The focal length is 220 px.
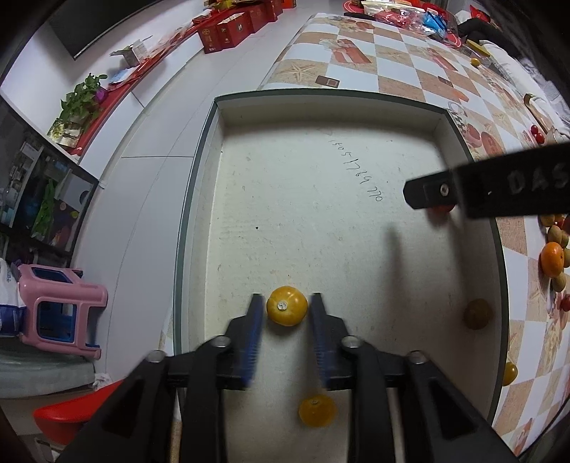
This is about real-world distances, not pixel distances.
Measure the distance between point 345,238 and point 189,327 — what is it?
11.2cm

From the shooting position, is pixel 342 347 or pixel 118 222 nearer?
pixel 342 347

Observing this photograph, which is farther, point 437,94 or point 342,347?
point 437,94

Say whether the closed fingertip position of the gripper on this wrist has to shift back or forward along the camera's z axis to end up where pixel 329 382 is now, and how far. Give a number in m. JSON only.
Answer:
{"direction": "back", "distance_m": 0.070}

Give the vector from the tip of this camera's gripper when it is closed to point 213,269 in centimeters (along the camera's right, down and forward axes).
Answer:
(-5.0, -1.7, 1.2)

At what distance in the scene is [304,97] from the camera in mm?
150

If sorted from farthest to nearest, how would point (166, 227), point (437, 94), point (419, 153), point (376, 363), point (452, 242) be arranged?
point (166, 227), point (437, 94), point (419, 153), point (452, 242), point (376, 363)

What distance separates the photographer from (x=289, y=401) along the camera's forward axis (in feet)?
0.375

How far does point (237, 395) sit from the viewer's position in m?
0.117

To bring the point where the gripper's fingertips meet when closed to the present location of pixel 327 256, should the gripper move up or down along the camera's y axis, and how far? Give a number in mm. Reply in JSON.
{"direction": "up", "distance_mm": 27}

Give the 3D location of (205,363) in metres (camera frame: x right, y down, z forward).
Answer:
(-0.027, 0.040, 0.061)

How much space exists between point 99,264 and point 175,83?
1.350 meters

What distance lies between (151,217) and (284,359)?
0.962 m

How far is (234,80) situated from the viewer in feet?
3.544

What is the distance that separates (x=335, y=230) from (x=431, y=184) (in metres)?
0.069

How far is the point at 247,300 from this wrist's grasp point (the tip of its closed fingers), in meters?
0.026

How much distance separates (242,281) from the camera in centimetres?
13.9

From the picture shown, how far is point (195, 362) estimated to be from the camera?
6.1 cm

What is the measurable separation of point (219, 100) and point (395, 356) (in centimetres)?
20.4

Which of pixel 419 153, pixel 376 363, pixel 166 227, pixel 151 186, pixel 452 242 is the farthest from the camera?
pixel 151 186

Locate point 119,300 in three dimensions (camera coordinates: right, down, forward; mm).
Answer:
(-753, 255, 754)

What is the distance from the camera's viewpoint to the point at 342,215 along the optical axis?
14.5 cm

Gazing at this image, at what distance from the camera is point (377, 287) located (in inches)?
5.13

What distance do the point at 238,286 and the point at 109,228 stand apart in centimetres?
115.5

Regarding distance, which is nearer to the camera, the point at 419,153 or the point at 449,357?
the point at 449,357

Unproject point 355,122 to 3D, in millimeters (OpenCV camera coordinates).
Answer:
(60, -107, 168)

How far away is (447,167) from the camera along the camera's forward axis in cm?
15.3
